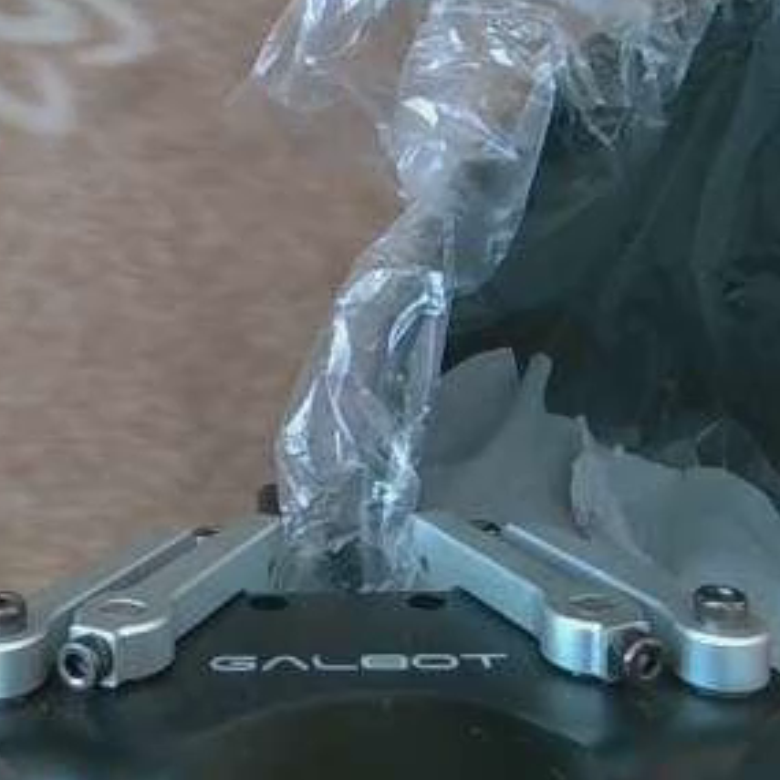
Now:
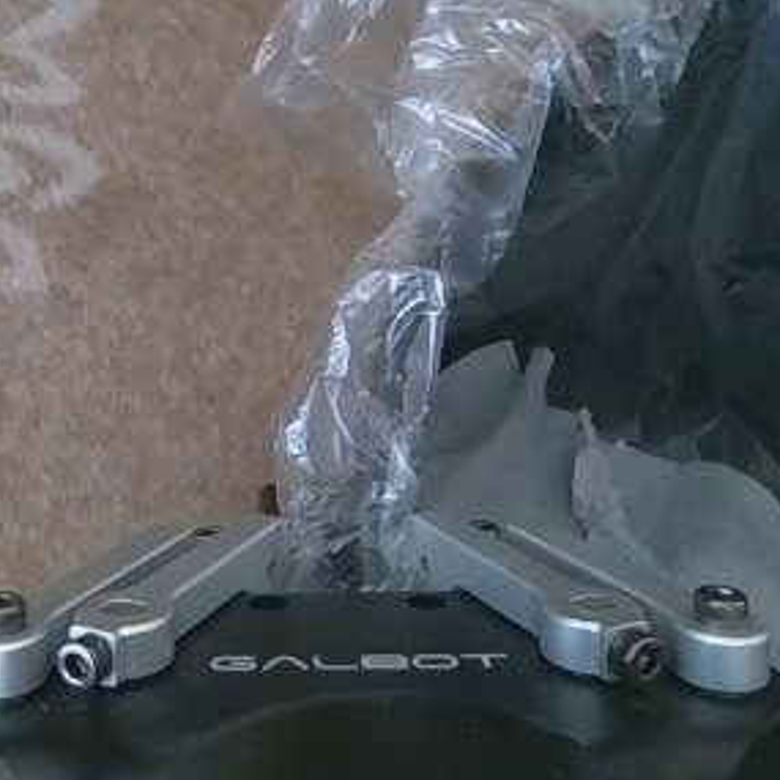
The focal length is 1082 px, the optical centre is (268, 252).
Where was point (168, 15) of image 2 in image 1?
out of view
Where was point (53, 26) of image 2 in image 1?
out of view
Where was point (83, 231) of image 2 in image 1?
[118, 93]
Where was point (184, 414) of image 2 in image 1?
[161, 282]
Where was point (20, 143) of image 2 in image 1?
[85, 3]
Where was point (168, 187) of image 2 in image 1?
[213, 76]
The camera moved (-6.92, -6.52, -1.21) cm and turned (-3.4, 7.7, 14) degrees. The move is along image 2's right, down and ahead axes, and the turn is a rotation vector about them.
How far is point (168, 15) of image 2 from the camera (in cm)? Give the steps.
In image 1: out of view, so can't triangulate
Depth ≈ 55.1 cm
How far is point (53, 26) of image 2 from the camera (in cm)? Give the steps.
In image 1: out of view, so can't triangulate
Depth ≈ 53.3 cm
